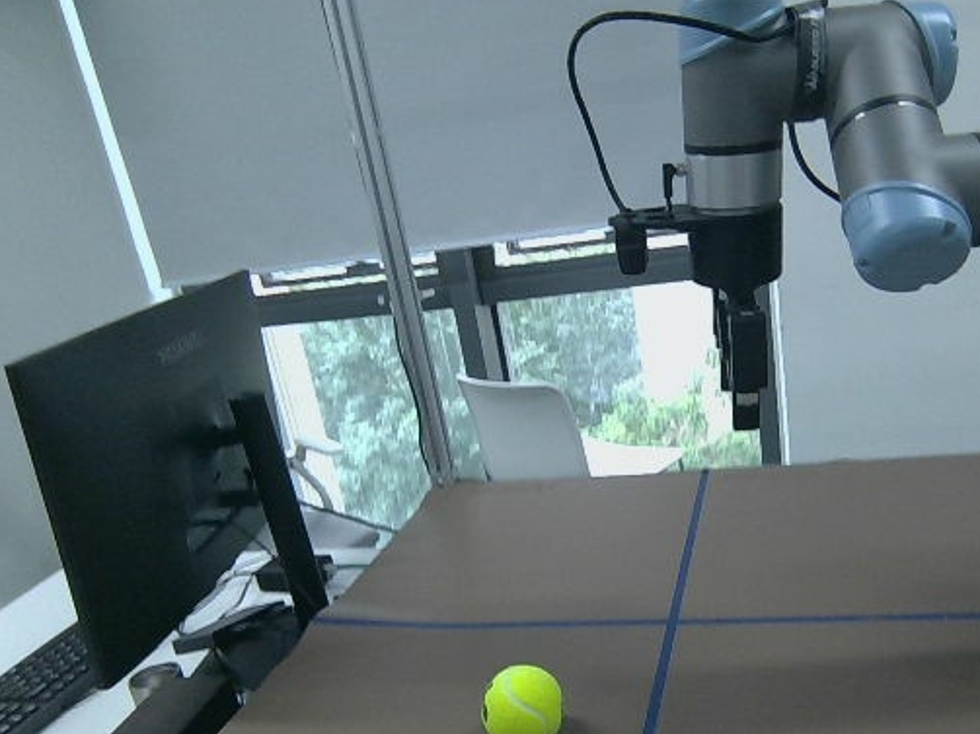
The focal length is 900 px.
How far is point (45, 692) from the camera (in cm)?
120.1
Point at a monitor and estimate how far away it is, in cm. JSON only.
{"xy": [150, 487], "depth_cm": 91.7}
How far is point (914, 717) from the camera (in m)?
0.752
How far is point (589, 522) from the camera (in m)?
1.267
